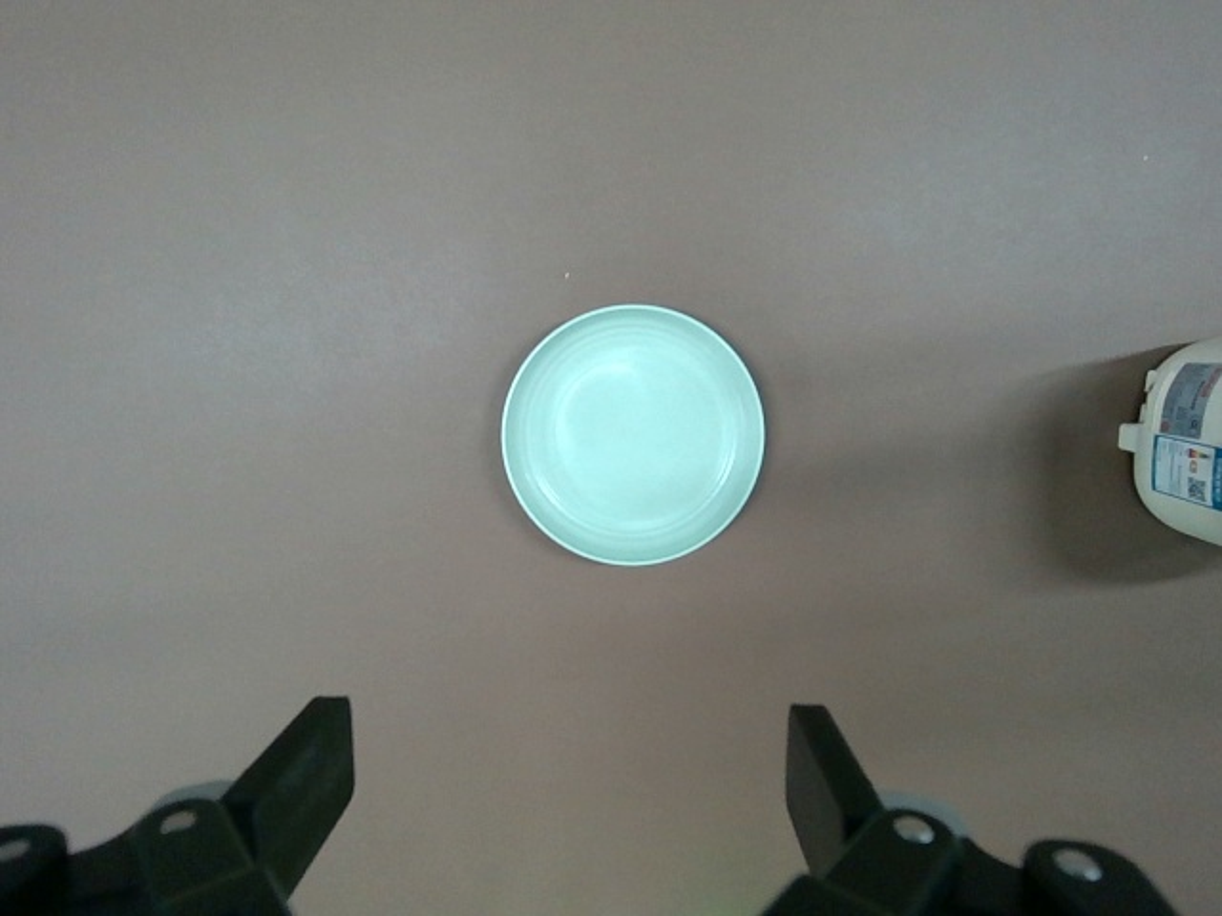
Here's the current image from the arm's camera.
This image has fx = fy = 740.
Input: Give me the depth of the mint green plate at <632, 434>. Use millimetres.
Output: 551 millimetres
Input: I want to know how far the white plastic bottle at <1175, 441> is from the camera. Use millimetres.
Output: 481 millimetres
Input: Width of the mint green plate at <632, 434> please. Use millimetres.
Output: 189 millimetres
